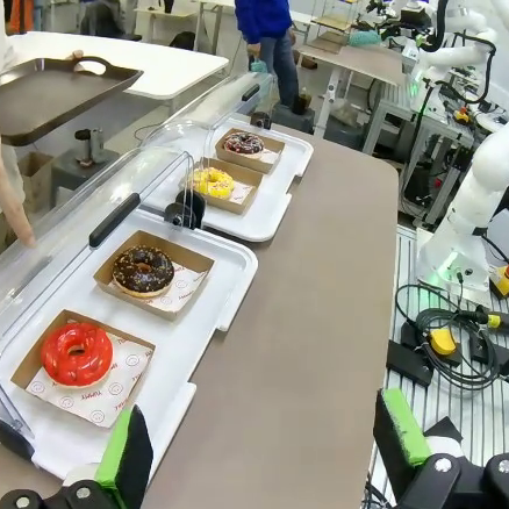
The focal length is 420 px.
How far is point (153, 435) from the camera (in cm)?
46.2
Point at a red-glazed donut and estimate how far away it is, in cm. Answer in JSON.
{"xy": [78, 351], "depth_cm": 50.9}
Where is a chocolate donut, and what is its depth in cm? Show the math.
Pixel: (143, 270)
Edge pixels: (113, 268), (173, 275)
Apparent size = √((173 − 113)² + (275 − 268)²) = 60 px
Physical size ≈ 9.0 cm
Distance = focal length × physical size ÷ apparent size = 420 × 9.0 ÷ 60 = 63.0 cm
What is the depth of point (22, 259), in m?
0.405
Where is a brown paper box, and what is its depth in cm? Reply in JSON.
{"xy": [184, 256], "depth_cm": 66.8}
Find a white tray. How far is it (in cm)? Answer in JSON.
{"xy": [67, 442], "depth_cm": 44.6}
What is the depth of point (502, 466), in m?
0.086
